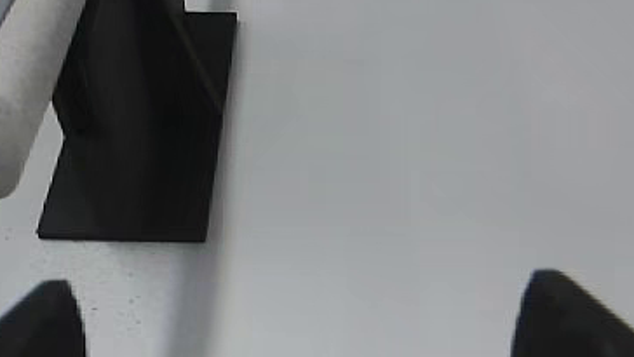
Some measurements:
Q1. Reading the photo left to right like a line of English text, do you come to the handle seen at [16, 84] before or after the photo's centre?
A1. Before.

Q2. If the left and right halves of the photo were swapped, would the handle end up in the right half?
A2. Yes.

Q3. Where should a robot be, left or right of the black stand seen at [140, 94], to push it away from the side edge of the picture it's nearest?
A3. Left.

